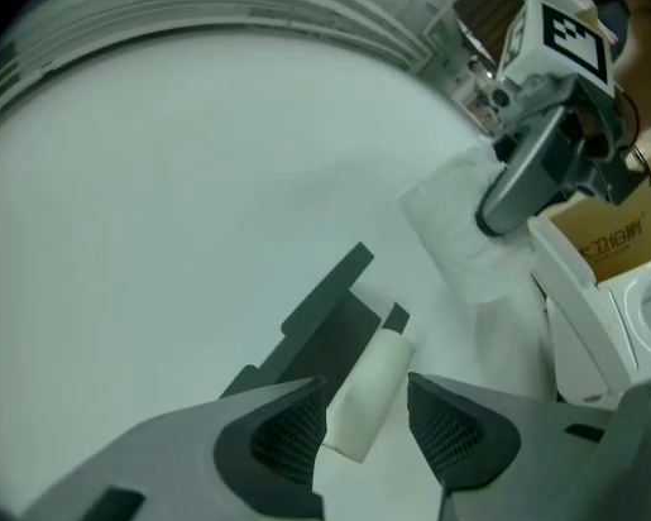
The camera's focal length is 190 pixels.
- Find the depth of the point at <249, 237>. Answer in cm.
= 24.7
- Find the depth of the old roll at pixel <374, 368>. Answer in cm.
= 13.4
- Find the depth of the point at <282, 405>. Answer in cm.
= 6.8
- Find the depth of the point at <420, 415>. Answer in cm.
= 7.4
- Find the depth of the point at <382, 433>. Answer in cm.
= 17.9
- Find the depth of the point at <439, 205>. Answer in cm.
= 10.8
